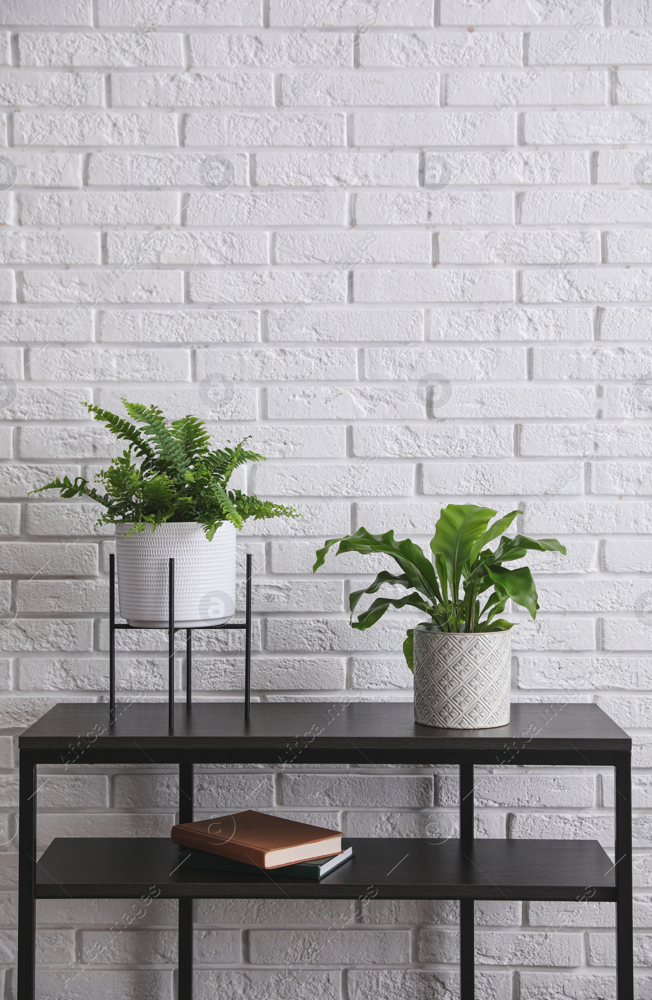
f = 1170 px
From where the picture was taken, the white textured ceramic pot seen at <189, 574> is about 154.4 centimetres away.
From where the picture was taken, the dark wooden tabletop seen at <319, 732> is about 152.5 centimetres away.
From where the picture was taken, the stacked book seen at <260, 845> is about 150.5 centimetres away.
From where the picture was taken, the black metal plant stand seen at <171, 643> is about 152.1 centimetres away.
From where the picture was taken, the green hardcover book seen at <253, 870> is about 150.5 centimetres away.
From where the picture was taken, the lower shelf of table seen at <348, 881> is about 150.5 centimetres away.
